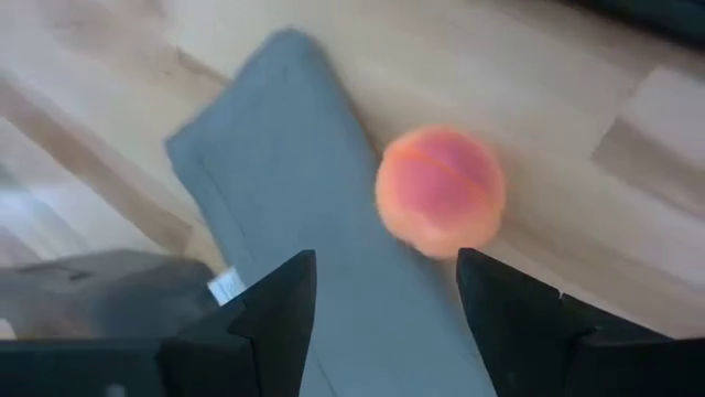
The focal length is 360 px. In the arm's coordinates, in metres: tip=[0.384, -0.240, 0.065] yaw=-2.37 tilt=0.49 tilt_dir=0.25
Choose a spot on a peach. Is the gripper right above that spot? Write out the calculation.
Peach: at (442, 190)
Spot straight below the gripper: (418, 236)
Error right in the picture ≈ 0.009 m
Error up in the picture ≈ 0.019 m
Picture right, in the arm's axes = (cos(yaw), sin(yaw)) = (cos(-2.37), sin(-2.37)) = (-0.717, -0.697)
Picture up, in the arm's axes = (-sin(yaw), cos(yaw)) = (0.697, -0.717)
Move = error right * picture right + error up * picture up = 0.009 * (-0.717, -0.697) + 0.019 * (0.697, -0.717) = (0.007, -0.020) m
New position = tip + move = (0.384, -0.240) + (0.007, -0.020) = (0.391, -0.260) m
Length of the move = sqrt(0.007^2 + (-0.020)^2) = 0.021 m
Lined up (within 0.02 m)? 0.021 >= 0.02, so no
